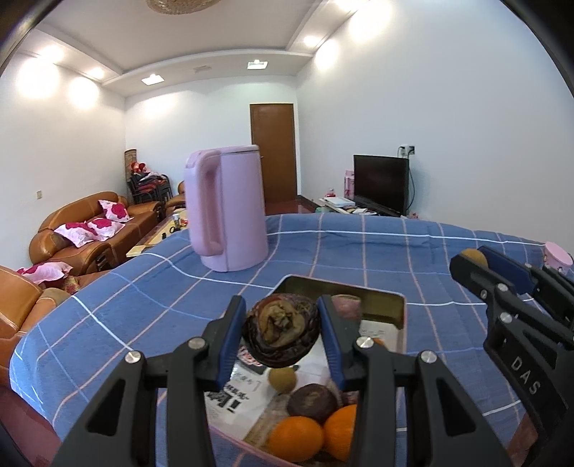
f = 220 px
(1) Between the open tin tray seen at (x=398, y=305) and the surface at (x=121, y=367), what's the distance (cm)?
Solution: 25.0 centimeters
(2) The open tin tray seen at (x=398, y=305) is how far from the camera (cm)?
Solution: 21.5 centimeters
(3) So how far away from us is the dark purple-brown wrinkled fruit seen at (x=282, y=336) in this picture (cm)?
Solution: 9.5 centimeters
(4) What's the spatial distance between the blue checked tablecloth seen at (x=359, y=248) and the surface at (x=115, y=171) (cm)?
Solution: 428.3 centimeters
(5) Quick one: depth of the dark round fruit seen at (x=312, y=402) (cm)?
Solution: 13.3 centimeters
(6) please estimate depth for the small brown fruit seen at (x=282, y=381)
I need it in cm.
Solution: 15.8 centimeters
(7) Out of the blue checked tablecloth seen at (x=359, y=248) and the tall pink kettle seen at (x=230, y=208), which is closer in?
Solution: the tall pink kettle
